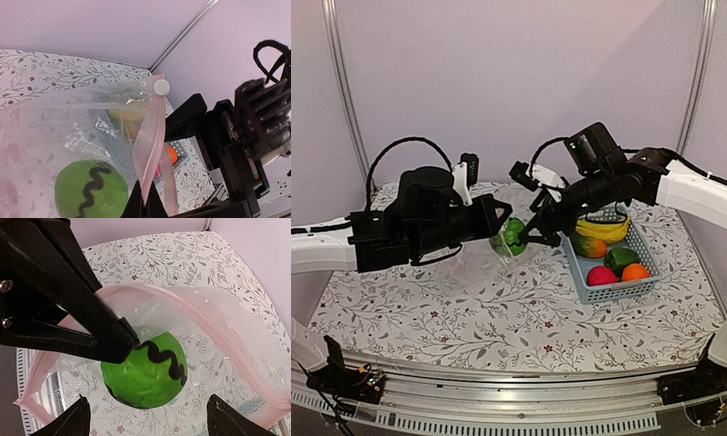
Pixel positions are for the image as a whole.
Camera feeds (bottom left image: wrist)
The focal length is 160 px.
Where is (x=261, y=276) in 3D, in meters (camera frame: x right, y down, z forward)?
(0.436, -0.187, 0.455)

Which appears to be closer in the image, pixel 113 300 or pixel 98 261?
pixel 113 300

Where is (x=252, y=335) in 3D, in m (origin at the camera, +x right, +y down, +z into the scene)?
(0.307, 0.027, 0.377)

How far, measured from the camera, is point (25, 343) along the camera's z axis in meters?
0.063

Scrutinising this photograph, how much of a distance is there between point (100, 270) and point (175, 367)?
17.75 inches

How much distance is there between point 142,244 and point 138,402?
0.566m

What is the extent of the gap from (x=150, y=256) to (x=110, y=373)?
48.3 cm

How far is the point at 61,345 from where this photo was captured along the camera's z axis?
66mm

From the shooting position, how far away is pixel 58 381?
1.071ft

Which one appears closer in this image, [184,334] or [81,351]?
[81,351]

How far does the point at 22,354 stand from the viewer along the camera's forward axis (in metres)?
0.349

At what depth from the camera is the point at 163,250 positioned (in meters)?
0.522

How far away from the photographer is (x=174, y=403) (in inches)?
12.21

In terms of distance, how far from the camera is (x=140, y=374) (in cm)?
11.4

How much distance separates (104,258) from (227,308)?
439 millimetres

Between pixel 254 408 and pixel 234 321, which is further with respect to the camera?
pixel 234 321

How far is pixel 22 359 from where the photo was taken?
344mm
